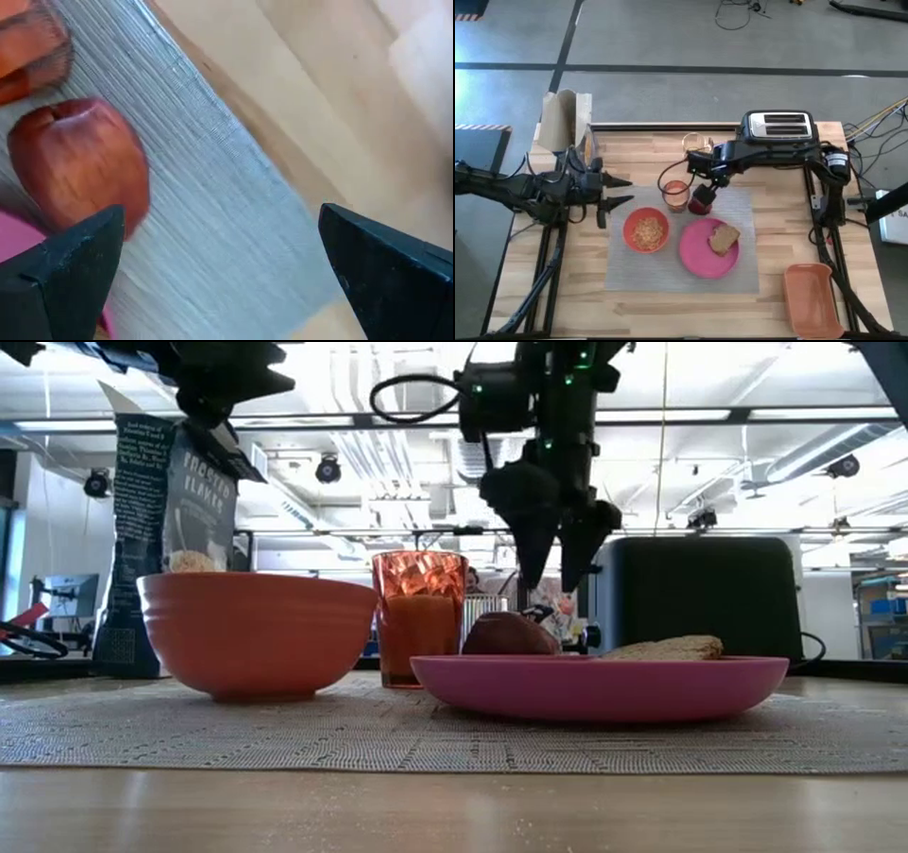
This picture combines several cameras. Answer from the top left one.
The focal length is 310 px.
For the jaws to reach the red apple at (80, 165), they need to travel 0.063 metres to the left, 0.010 metres up and 0.030 metres forward.
